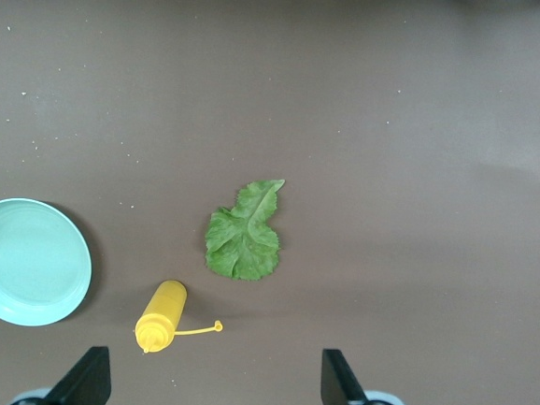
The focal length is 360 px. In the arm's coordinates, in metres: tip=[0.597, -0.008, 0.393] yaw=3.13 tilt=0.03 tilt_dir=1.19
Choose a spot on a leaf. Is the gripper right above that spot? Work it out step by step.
Leaf: pixel (242, 245)
Spot straight below the gripper: (236, 229)
Gap right in the picture ≈ 0.009 m
Gap up in the picture ≈ -0.024 m
Picture right, in the arm's axes = (cos(yaw), sin(yaw)) = (cos(3.13), sin(3.13)) = (-1.000, 0.012)
Picture up, in the arm's axes = (-sin(yaw), cos(yaw)) = (-0.012, -1.000)
Move = gap right × picture right + gap up × picture up = 0.009 × (-1.000, 0.012) + (-0.024) × (-0.012, -1.000) = (-0.009, 0.024) m
Goal = tip + move = (0.597, -0.008) + (-0.009, 0.024) = (0.588, 0.016) m
Distance to move = √((-0.009)² + 0.024²) = 0.026 m
Lined up (within 0.02 m)? 0.026 ≥ 0.02, so no
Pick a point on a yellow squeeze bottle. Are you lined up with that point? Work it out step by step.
Yellow squeeze bottle: pixel (157, 325)
Spot straight below the gripper: (236, 229)
Gap right in the picture ≈ -0.092 m
Gap up in the picture ≈ -0.092 m
Picture right, in the arm's axes = (cos(yaw), sin(yaw)) = (cos(3.13), sin(3.13)) = (-1.000, 0.012)
Picture up, in the arm's axes = (-sin(yaw), cos(yaw)) = (-0.012, -1.000)
Move = gap right × picture right + gap up × picture up = -0.092 × (-1.000, 0.012) + (-0.092) × (-0.012, -1.000) = (0.093, 0.091) m
Goal = tip + move = (0.597, -0.008) + (0.093, 0.091) = (0.690, 0.083) m
Distance to move = √(0.093² + 0.091²) = 0.130 m
Lined up (within 0.02 m)? 0.130 ≥ 0.02, so no
